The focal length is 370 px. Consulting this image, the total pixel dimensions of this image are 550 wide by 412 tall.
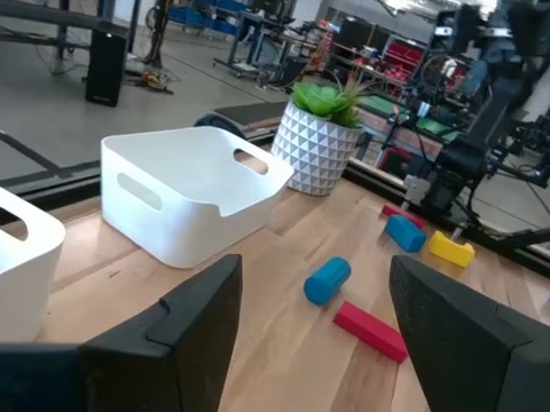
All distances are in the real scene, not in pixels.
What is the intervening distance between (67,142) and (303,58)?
3.003 m

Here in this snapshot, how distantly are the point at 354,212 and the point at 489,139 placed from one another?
0.274 m

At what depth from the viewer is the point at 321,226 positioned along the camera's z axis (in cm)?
54.3

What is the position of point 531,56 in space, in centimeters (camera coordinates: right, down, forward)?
(30.8, -18.0, 43.1)

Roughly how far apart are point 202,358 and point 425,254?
1.854 ft

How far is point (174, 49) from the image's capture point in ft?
17.764

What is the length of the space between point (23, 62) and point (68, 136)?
158.0cm

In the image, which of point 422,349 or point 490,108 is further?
point 490,108

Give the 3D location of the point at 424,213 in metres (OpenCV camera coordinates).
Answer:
(0.291, 0.015, 0.710)

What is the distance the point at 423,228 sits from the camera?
0.667m

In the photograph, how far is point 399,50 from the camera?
3987 millimetres

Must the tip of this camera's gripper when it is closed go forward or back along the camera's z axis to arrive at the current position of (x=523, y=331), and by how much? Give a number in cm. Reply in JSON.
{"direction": "back", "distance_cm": 4.6}

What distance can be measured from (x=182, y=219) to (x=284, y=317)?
0.131 metres

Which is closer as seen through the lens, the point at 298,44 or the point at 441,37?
the point at 441,37

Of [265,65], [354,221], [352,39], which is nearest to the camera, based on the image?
[354,221]

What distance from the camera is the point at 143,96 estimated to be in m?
3.727

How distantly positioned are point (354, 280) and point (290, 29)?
176.51 inches

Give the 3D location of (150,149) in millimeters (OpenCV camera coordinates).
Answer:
(-137, -62, 415)

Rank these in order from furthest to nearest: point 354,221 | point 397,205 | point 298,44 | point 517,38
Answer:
point 298,44
point 397,205
point 354,221
point 517,38

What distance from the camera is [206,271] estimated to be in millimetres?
92

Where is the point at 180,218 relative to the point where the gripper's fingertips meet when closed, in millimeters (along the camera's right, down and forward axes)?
(-97, -9, 222)

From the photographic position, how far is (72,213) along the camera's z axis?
1.262 ft

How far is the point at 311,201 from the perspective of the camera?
0.607m

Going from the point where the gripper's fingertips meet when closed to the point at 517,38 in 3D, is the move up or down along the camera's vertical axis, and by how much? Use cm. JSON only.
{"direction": "up", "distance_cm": 22.0}

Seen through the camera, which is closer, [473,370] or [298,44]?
[473,370]

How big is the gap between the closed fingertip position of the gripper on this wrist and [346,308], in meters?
0.278

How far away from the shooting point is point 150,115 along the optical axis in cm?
334.7
